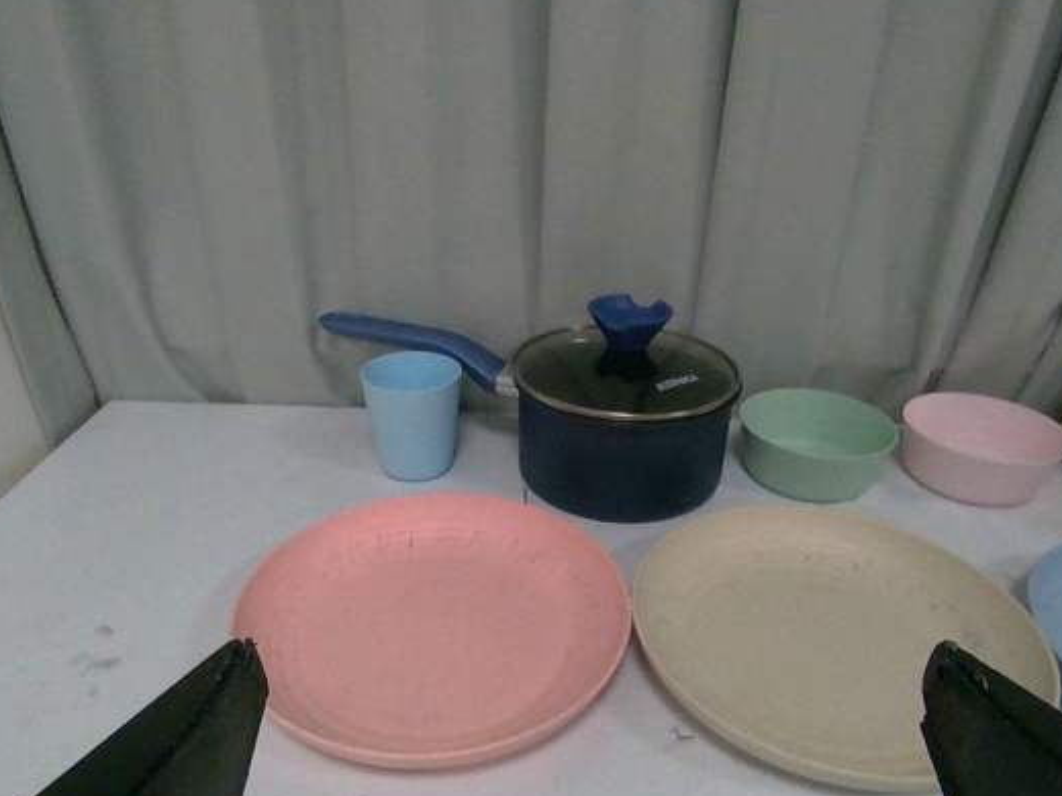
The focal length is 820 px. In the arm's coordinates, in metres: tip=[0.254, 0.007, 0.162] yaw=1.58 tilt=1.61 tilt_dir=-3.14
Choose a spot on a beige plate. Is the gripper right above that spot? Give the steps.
Beige plate: at (840, 635)
Going straight down, the gripper lands: below the picture
Gap right in the picture ≈ 0.198 m
Gap up in the picture ≈ 0.298 m
Picture right, in the arm's axes = (cos(yaw), sin(yaw)) = (cos(1.58), sin(1.58)) = (-0.009, 1.000)
Picture up, in the arm's axes = (-sin(yaw), cos(yaw)) = (-1.000, -0.009)
Move = gap right × picture right + gap up × picture up = 0.198 × (-0.009, 1.000) + 0.298 × (-1.000, -0.009) = (-0.300, 0.195) m
New position = tip + move = (0.254, 0.007) + (-0.300, 0.195) = (-0.046, 0.202) m
Distance to move = √((-0.300)² + 0.195²) = 0.358 m
Lined up (within 0.02 m)? 0.358 ≥ 0.02, so no
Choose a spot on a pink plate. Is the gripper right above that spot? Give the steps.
Pink plate: at (433, 619)
Going straight down, the gripper lands: below the picture
Gap right in the picture ≈ -0.041 m
Gap up in the picture ≈ 0.316 m
Picture right, in the arm's axes = (cos(yaw), sin(yaw)) = (cos(1.58), sin(1.58)) = (-0.009, 1.000)
Picture up, in the arm's axes = (-sin(yaw), cos(yaw)) = (-1.000, -0.009)
Move = gap right × picture right + gap up × picture up = -0.041 × (-0.009, 1.000) + 0.316 × (-1.000, -0.009) = (-0.316, -0.044) m
New position = tip + move = (0.254, 0.007) + (-0.316, -0.044) = (-0.062, -0.037) m
Distance to move = √((-0.316)² + (-0.044)²) = 0.319 m
Lined up (within 0.02 m)? 0.319 ≥ 0.02, so no
